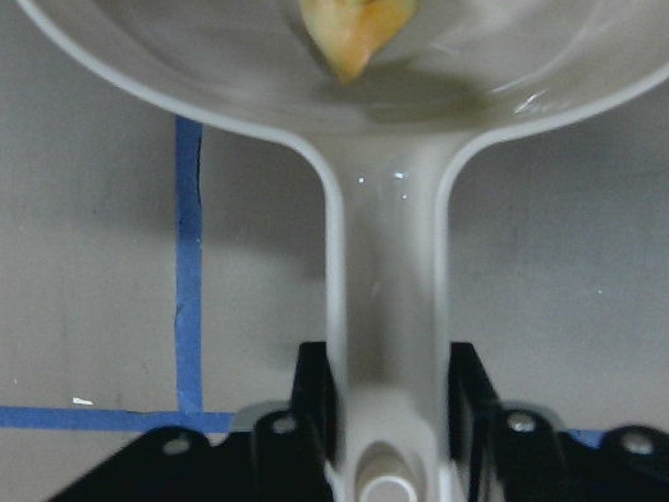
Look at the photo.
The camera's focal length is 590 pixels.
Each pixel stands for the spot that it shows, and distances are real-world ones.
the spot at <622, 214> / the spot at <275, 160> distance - 14.0 centimeters
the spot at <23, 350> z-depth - 23.4 centimeters
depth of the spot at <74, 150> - 22.3 centimeters
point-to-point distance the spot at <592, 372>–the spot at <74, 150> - 22.5 centimeters
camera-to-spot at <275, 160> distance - 22.7 centimeters
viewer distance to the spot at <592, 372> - 24.6 centimeters
